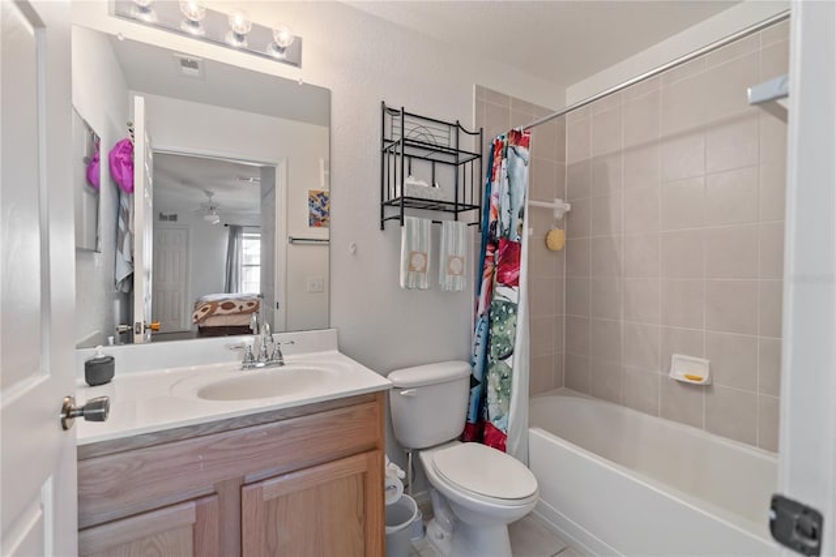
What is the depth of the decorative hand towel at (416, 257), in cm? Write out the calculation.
Edge pixels: (417, 217), (414, 289)
Real size ≈ 33.9 cm
Size in the image = √((417 − 414)² + (289 − 217)²) = 72 px
Focal length ≈ 370 px
Distance from the camera = focal length × real size ÷ size in the image = 370 × 33.9 ÷ 72 = 174.2 cm
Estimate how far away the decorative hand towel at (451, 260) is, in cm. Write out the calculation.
Edge pixels: (454, 220), (452, 292)
Real size ≈ 35.4 cm
Size in the image = √((454 − 452)² + (292 − 220)²) = 72 px
Distance from the camera = focal length × real size ÷ size in the image = 370 × 35.4 ÷ 72 = 181.9 cm
